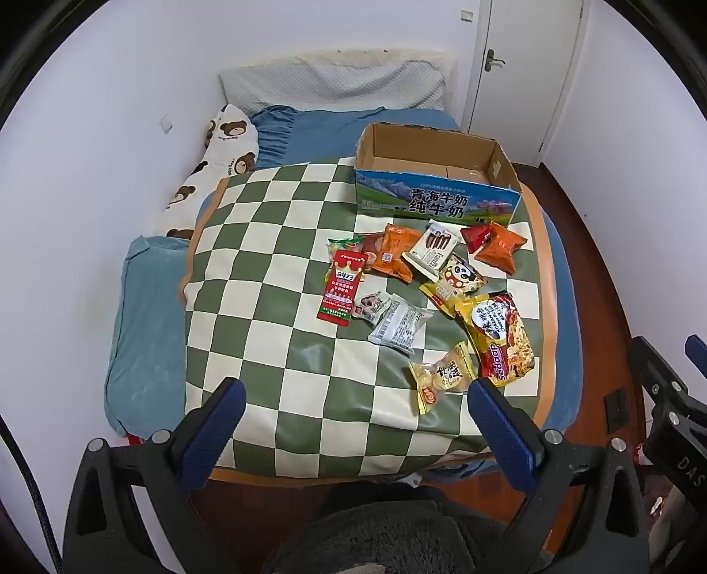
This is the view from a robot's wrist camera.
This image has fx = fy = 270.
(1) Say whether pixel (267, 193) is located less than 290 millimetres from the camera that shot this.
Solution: No
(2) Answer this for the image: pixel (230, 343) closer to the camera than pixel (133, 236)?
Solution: Yes
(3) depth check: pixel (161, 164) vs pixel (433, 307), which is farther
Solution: Pixel (161, 164)
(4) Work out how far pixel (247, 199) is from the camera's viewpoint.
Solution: 643 millimetres
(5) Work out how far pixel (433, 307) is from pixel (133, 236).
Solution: 1163 millimetres
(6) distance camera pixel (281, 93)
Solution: 1416 millimetres
